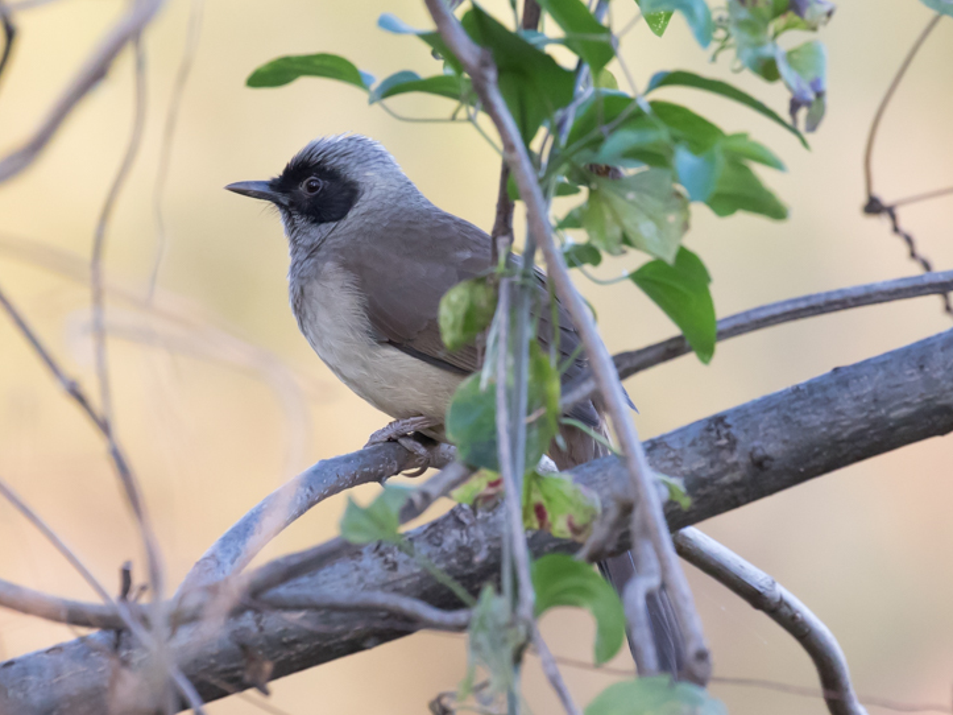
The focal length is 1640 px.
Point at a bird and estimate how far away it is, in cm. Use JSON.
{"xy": [397, 304], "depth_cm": 64.7}
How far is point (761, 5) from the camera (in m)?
0.353
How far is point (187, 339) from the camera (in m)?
0.373
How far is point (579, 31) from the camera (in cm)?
34.9
